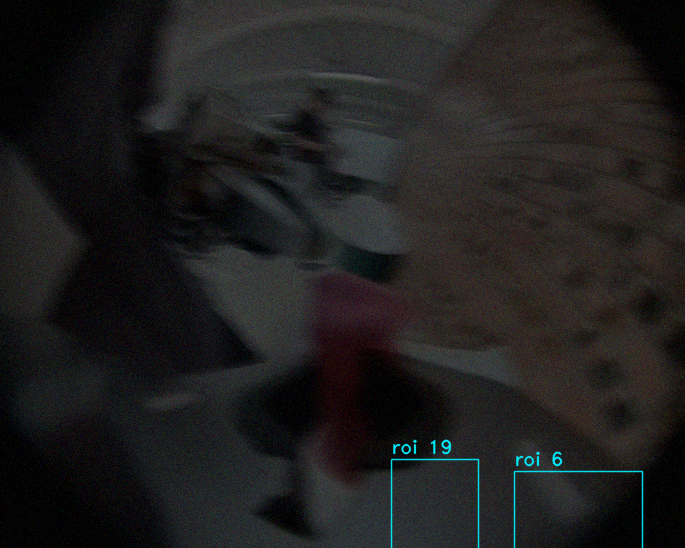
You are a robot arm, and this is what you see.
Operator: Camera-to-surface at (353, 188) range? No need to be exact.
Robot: 3.3 m
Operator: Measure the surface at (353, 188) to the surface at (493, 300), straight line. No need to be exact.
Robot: 3.4 m
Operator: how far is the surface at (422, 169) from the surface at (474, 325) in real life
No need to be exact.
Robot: 1.4 m
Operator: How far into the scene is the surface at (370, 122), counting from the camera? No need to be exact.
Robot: 3.5 m
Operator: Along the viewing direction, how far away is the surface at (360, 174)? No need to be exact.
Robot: 2.8 m
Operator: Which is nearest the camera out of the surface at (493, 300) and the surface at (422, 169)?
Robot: the surface at (493, 300)
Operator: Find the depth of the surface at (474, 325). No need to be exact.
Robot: 0.4 m
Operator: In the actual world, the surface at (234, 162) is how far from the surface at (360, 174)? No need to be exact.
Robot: 3.2 m
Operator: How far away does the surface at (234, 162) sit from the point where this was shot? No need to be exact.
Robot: 0.1 m
